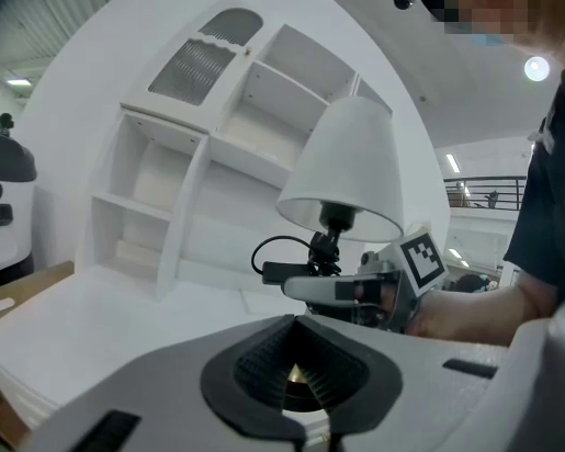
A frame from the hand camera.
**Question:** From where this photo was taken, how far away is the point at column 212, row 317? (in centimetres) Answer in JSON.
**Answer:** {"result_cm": 44.3}

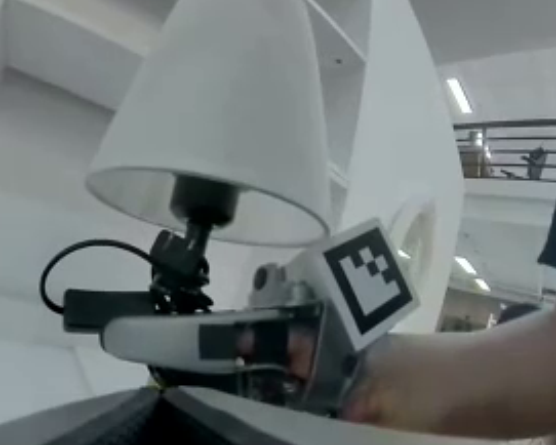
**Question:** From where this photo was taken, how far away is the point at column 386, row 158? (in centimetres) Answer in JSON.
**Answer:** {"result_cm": 141.2}

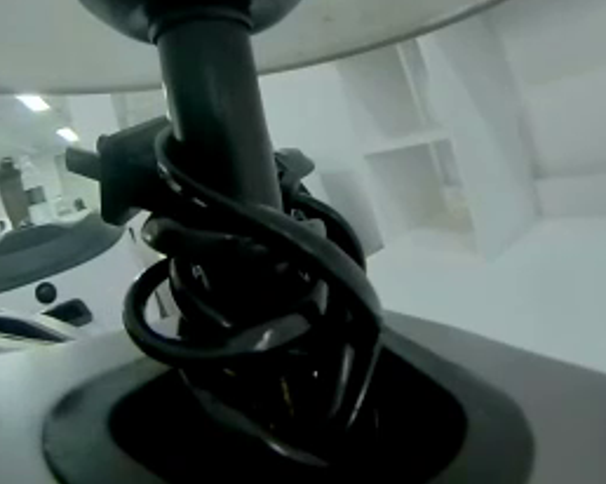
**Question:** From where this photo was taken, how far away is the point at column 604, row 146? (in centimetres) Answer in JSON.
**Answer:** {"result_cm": 55.0}

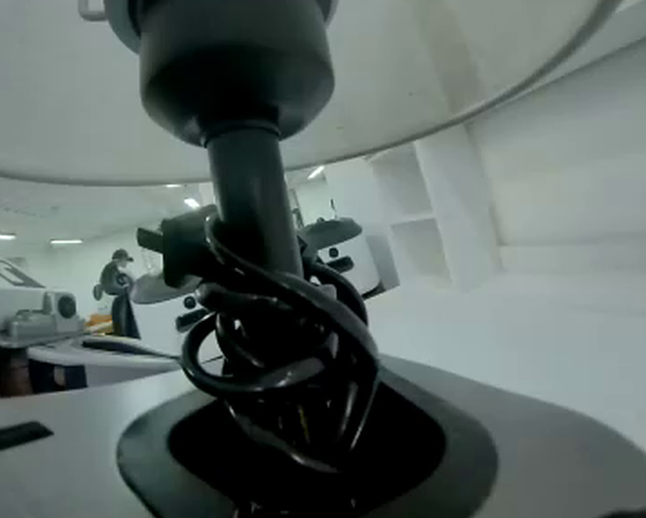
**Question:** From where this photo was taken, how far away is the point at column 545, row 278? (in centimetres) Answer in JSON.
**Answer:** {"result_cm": 65.7}

